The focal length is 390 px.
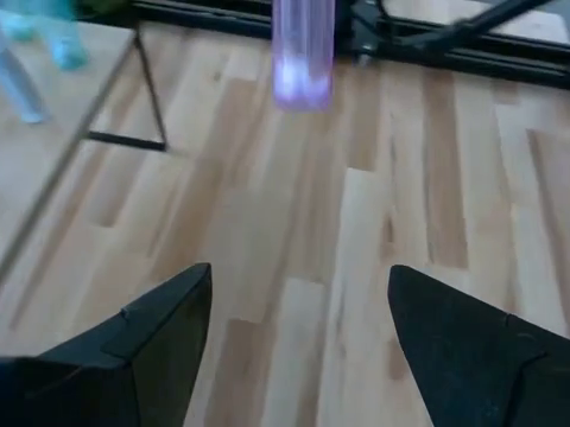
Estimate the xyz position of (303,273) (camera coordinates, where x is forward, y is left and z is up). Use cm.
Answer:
(37.2, -1.7, -5.8)

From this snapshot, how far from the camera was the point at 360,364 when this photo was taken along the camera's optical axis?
0.33 meters

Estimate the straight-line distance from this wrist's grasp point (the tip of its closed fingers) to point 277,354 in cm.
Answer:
24.6

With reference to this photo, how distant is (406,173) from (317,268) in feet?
0.53

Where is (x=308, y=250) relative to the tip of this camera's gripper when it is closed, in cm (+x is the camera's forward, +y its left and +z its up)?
(27.5, -1.6, -1.7)

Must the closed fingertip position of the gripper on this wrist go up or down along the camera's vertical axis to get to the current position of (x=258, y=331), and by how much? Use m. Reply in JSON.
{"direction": "down", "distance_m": 0.085}

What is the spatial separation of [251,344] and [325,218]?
0.15 metres

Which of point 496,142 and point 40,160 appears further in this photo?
point 496,142

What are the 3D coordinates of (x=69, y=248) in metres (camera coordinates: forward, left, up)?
(0.367, 0.211, -0.034)

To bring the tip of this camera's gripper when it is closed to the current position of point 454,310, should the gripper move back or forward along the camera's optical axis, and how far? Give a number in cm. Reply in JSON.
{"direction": "back", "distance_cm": 3.0}

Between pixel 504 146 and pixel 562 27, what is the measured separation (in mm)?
281

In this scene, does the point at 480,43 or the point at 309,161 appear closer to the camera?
the point at 309,161

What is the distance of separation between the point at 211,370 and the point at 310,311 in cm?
10.1

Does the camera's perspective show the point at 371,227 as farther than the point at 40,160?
Yes

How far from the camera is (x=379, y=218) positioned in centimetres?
40.9

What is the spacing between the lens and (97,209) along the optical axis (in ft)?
1.28

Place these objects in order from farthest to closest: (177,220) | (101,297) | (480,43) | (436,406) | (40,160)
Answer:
(480,43) → (177,220) → (101,297) → (40,160) → (436,406)

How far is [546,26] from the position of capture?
592mm

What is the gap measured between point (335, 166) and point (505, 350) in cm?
38.4

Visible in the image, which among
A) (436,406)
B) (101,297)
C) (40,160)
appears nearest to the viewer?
(436,406)

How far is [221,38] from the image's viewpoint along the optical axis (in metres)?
0.55

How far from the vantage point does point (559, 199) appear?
1.440ft

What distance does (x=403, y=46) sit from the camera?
525 mm

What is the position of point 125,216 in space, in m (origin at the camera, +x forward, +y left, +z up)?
(0.389, 0.164, -0.003)

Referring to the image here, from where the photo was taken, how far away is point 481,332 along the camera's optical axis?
71 millimetres

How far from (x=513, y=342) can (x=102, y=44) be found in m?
0.34

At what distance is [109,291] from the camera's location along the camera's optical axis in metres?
0.35
